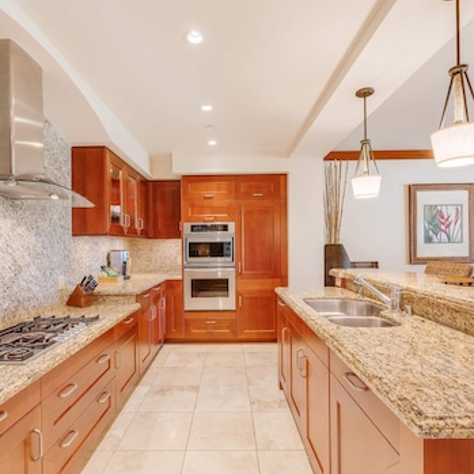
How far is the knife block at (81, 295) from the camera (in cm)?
245.9
